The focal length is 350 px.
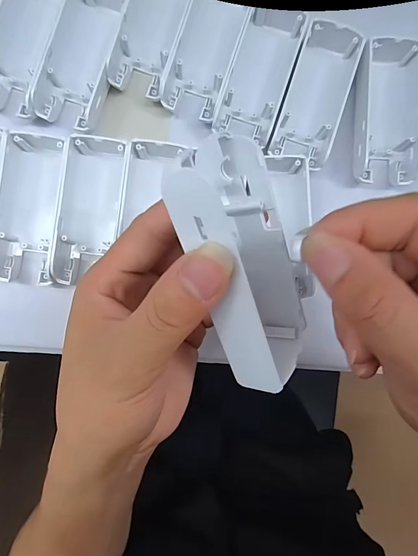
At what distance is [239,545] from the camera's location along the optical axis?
28.7cm

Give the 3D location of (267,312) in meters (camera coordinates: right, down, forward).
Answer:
(0.032, 0.019, 0.192)

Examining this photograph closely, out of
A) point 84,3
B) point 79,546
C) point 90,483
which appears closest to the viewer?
point 90,483

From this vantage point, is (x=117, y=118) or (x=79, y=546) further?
(x=117, y=118)

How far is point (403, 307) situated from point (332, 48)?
248 millimetres

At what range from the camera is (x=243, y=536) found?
29.8cm

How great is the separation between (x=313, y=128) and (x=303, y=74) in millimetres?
46

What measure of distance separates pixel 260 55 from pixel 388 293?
25.0cm

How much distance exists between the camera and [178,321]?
0.415 ft

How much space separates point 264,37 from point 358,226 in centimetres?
23.5

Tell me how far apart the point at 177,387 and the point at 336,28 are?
28.4 centimetres

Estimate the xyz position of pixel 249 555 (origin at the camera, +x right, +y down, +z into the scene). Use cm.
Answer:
(3.2, 22.2, 27.6)

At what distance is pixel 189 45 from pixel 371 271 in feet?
0.837

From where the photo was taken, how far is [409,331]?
0.116 meters

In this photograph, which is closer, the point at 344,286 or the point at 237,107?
the point at 344,286

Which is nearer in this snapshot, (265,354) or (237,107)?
(265,354)

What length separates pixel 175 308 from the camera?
125 millimetres

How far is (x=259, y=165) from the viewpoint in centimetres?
14.2

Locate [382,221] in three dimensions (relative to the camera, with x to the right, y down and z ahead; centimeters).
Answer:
(6.3, -2.0, 12.5)

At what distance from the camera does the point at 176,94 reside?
26.9 centimetres

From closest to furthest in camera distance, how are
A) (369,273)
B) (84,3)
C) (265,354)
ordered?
1. (369,273)
2. (265,354)
3. (84,3)

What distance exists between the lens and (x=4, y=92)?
0.890ft

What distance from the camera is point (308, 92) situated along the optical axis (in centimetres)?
28.5
